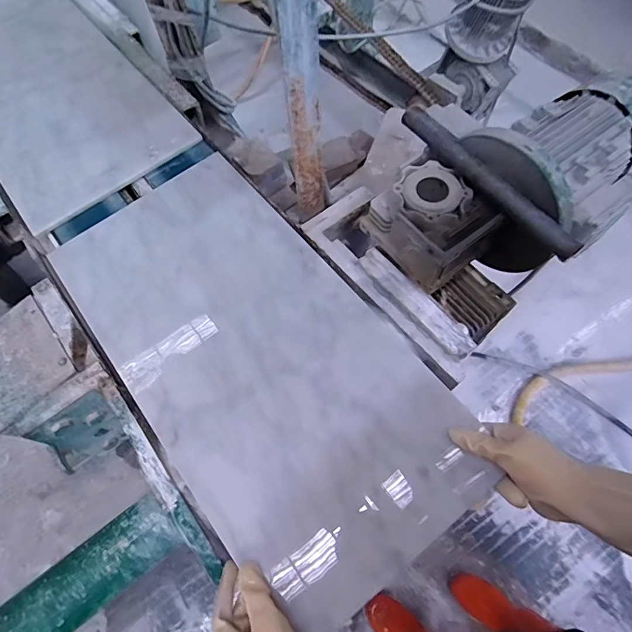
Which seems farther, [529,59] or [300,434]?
[529,59]

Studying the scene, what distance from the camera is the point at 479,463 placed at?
0.461 m

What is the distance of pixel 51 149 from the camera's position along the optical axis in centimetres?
67.5

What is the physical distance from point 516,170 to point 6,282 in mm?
1334

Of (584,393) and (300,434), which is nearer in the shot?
(300,434)

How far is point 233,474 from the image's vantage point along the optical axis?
18.38 inches

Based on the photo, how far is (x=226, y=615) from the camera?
0.407 m

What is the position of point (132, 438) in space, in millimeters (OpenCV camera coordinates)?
(-238, 159, 529)

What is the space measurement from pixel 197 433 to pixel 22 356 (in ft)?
2.305

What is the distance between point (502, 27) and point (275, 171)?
87.9 cm

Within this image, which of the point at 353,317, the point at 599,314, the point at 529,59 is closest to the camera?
the point at 353,317

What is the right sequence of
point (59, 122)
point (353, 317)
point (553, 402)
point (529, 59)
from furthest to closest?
point (529, 59), point (553, 402), point (59, 122), point (353, 317)

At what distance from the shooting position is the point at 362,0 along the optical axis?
4.945ft

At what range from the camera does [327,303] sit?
549 mm

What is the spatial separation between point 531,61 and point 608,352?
56.92 inches

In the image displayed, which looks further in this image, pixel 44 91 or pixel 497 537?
pixel 497 537

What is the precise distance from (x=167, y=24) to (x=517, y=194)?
25.10 inches

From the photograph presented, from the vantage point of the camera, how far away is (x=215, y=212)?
2.023 feet

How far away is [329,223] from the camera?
0.663 m

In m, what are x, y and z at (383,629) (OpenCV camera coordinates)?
(0.156, 0.733, 0.959)

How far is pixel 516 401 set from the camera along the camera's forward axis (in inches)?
49.98

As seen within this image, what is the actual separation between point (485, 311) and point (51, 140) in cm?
73.6

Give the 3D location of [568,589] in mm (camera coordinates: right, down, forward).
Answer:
(612, 666, 1027)
